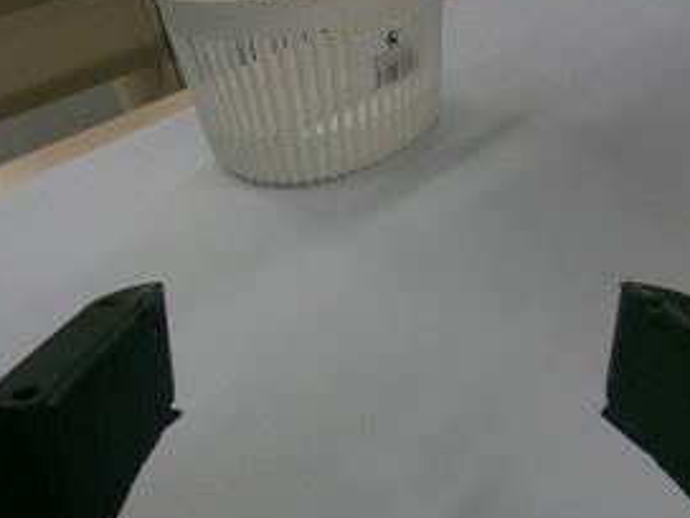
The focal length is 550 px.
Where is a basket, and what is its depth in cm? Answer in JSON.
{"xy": [310, 74], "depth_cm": 27.8}
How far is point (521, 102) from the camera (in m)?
0.38
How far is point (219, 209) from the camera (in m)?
0.31
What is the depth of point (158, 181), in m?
0.34
